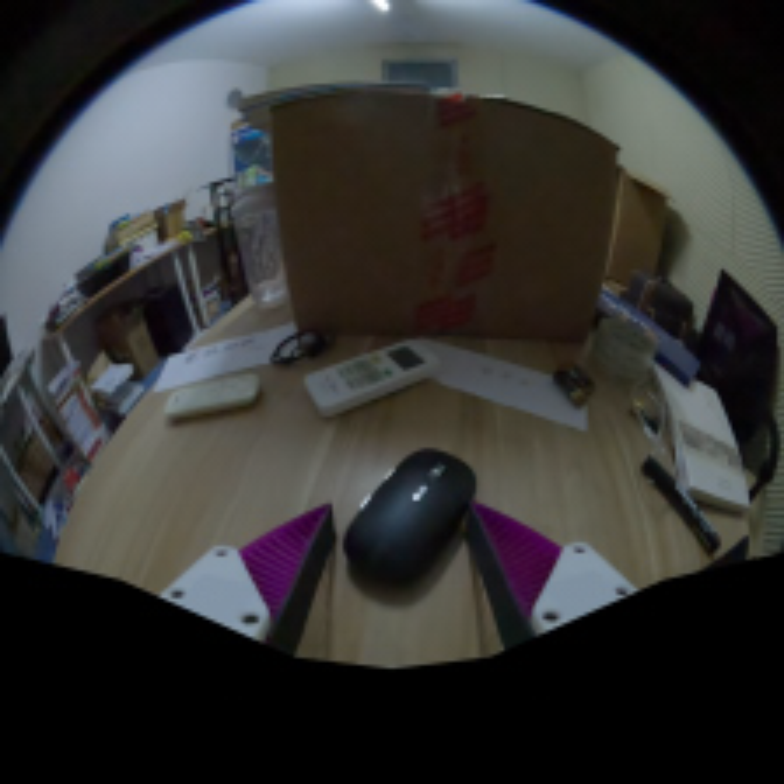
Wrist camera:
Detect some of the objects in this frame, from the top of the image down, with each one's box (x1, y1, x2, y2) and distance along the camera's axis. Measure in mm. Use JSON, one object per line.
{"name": "cardboard box", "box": [273, 91, 616, 340], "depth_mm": 282}
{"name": "clear plastic bottle", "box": [231, 182, 287, 308], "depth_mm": 358}
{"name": "cardboard box", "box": [154, 200, 186, 242], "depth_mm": 1537}
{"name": "white paper sheet", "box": [154, 322, 298, 392], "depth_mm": 367}
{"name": "white remote control", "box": [304, 340, 438, 416], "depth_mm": 283}
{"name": "white paper sheet", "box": [424, 340, 588, 430], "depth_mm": 294}
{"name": "small black metal object", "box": [553, 364, 595, 406], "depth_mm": 290}
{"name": "white remote control", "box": [164, 374, 259, 420], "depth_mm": 286}
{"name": "black computer mouse", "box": [343, 448, 476, 584], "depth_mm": 165}

